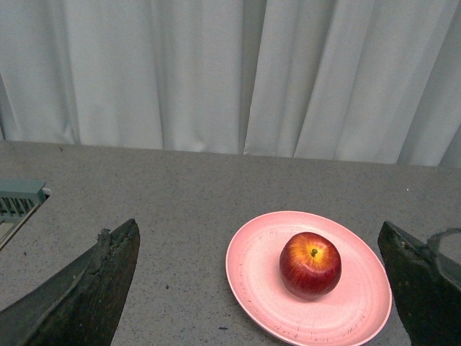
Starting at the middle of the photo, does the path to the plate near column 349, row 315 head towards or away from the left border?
away from

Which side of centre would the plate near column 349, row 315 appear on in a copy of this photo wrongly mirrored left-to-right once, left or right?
left

